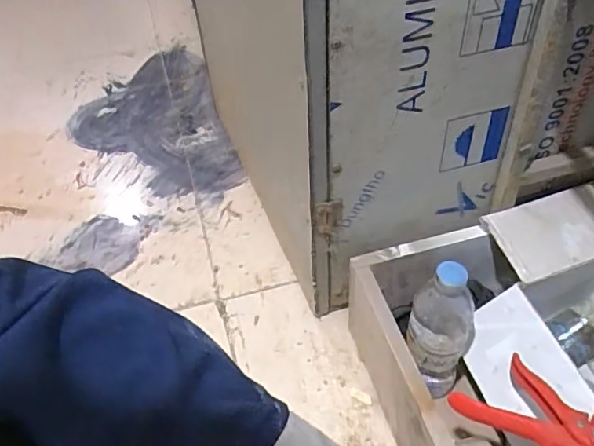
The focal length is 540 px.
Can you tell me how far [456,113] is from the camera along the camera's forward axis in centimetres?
58.1

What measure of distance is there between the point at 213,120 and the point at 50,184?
336 millimetres

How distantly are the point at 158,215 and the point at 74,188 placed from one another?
191mm

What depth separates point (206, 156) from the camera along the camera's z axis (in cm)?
105.6

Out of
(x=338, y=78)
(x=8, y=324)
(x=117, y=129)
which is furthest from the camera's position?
(x=117, y=129)

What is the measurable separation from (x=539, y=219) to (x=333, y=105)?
325 mm

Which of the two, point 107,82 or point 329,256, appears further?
point 107,82

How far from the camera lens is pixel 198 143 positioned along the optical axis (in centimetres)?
107.2

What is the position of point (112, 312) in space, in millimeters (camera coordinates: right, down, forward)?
(-100, 49, 295)

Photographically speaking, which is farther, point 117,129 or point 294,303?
point 117,129

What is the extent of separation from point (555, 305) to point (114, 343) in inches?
23.28

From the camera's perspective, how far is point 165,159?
1.04 m

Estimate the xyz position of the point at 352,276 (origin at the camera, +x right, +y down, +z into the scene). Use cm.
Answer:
(6.8, 6.5, 66.6)

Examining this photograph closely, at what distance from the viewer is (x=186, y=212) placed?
36.58 inches

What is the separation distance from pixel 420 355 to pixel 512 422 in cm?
13.6

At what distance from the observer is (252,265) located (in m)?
0.84

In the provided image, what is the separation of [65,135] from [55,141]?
2.4cm

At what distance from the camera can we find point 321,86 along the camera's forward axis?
1.689ft

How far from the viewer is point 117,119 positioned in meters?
1.15

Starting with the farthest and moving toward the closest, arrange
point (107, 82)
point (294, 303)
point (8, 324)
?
point (107, 82)
point (294, 303)
point (8, 324)

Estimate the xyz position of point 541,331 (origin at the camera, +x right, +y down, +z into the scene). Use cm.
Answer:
(26.2, 11.6, 58.1)

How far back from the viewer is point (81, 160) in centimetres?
105.2
